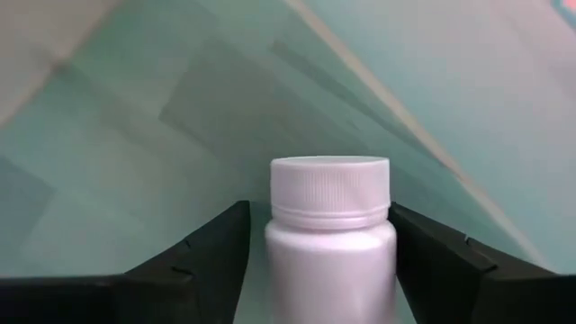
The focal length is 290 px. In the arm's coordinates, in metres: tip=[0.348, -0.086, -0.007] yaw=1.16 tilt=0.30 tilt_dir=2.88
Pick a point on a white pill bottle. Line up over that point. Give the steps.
White pill bottle: at (330, 243)
Where the gripper would land: (321, 211)
Gap right in the image ≈ 0.000 m
Gap up in the image ≈ -0.001 m
Image right, in the arm's axes = (cos(yaw), sin(yaw)) = (cos(1.16), sin(1.16)) = (0.399, 0.917)
Image up, in the arm's axes = (-sin(yaw), cos(yaw)) = (-0.917, 0.399)
Move = gap right * image right + gap up * image up = 0.000 * (0.399, 0.917) + (-0.001) * (-0.917, 0.399) = (0.001, 0.000) m
New position = tip + move = (0.348, -0.086) + (0.001, 0.000) = (0.349, -0.086) m
Distance to move = sqrt(0.001^2 + 0.000^2) = 0.001 m
Lined up before moving (within 0.02 m)? 0.001 < 0.02, so yes
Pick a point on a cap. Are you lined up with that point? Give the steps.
Cap: at (330, 189)
Where the gripper would land: (321, 211)
Gap right in the image ≈ 0.001 m
Gap up in the image ≈ 0.012 m
Image right, in the arm's axes = (cos(yaw), sin(yaw)) = (cos(1.16), sin(1.16)) = (0.399, 0.917)
Image up, in the arm's axes = (-sin(yaw), cos(yaw)) = (-0.917, 0.399)
Move = gap right * image right + gap up * image up = 0.001 * (0.399, 0.917) + 0.012 * (-0.917, 0.399) = (-0.011, 0.006) m
New position = tip + move = (0.348, -0.086) + (-0.011, 0.006) = (0.337, -0.080) m
Distance to move = sqrt((-0.011)^2 + 0.006^2) = 0.013 m
Lined up (within 0.02 m)? 0.013 < 0.02, so yes
